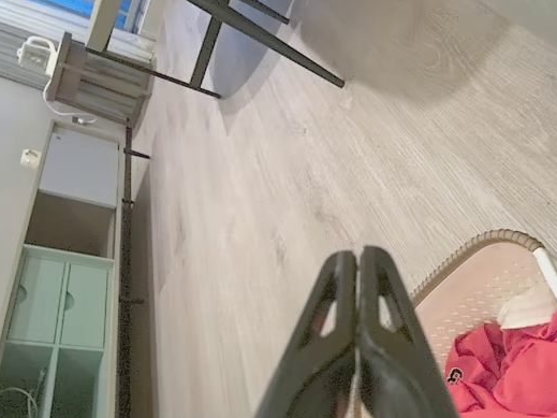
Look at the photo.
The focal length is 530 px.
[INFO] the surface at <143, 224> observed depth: 263.5 centimeters
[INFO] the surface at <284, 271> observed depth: 115.3 centimeters
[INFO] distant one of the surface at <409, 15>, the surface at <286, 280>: the surface at <286, 280>
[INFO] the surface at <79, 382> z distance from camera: 189.3 centimeters
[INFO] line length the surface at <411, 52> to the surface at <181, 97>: 182.3 centimeters
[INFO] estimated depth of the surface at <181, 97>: 255.4 centimeters
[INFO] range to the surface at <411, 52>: 88.2 centimeters
